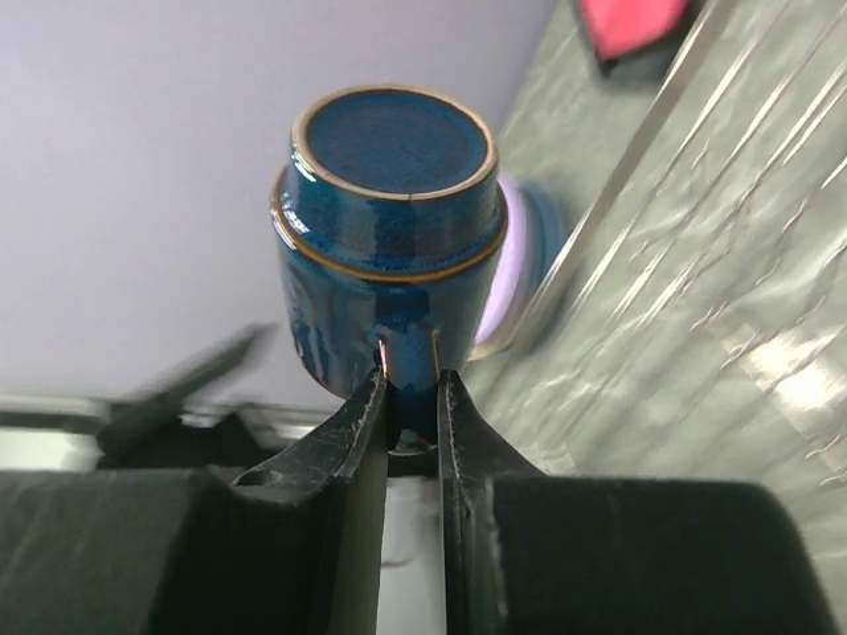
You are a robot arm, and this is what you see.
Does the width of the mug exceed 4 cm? yes
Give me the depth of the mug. 11.7 cm
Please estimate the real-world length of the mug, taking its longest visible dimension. 9.2 cm
